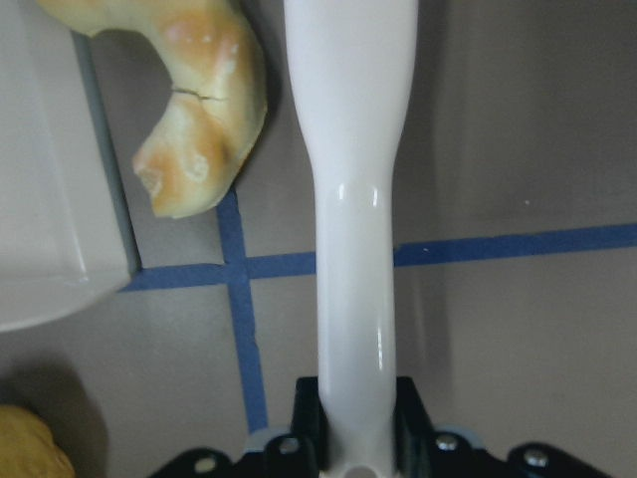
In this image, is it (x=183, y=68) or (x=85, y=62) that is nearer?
(x=183, y=68)

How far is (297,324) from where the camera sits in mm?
202

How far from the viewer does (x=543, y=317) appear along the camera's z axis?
0.652ft

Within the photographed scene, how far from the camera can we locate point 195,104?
158 mm

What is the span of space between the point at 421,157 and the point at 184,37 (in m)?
0.098

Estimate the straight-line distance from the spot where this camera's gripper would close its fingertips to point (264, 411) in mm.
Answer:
68

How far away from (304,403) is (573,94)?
0.503ft

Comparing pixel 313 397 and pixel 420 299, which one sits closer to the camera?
pixel 313 397

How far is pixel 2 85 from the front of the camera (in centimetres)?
18.0

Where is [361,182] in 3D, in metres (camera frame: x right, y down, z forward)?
(0.011, -0.015, 0.130)

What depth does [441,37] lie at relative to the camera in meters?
0.176

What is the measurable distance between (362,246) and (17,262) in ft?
0.518

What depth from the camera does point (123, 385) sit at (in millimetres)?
210

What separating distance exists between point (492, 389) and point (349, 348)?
0.359ft

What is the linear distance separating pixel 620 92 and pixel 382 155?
4.51 inches

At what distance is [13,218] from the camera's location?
0.632 feet

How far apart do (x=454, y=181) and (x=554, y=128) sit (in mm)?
44

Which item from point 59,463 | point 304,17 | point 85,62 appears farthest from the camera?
point 59,463

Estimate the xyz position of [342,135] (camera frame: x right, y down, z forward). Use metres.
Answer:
(0.005, -0.028, 0.129)

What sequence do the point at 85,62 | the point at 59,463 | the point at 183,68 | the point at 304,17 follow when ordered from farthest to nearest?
the point at 59,463, the point at 85,62, the point at 183,68, the point at 304,17

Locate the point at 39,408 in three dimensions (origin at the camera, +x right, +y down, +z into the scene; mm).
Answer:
(-133, 81, 214)

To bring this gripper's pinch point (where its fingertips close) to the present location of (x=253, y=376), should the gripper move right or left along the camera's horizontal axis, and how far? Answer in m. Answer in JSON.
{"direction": "left", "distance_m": 0.043}

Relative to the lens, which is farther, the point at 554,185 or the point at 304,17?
the point at 554,185

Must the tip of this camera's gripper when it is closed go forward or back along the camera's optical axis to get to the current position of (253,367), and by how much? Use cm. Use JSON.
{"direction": "forward", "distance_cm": 4.7}

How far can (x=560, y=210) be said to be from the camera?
18.9 centimetres

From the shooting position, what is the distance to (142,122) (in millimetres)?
185

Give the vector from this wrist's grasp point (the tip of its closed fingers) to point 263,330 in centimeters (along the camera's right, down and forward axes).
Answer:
(-3.8, -1.9, 4.3)
